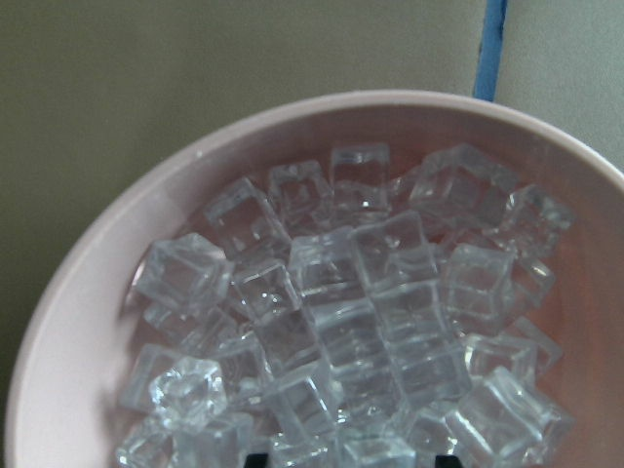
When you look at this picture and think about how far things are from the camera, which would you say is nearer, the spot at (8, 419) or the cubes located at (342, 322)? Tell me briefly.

the spot at (8, 419)

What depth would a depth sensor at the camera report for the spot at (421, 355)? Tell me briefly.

Approximately 15.8 cm.

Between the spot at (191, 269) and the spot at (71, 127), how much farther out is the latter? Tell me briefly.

By about 4.3 cm.

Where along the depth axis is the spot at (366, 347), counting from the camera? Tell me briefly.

Roughly 15.8 cm from the viewpoint.

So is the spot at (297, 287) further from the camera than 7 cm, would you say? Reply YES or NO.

YES

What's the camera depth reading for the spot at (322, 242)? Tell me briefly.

Roughly 16.0 cm from the viewpoint.

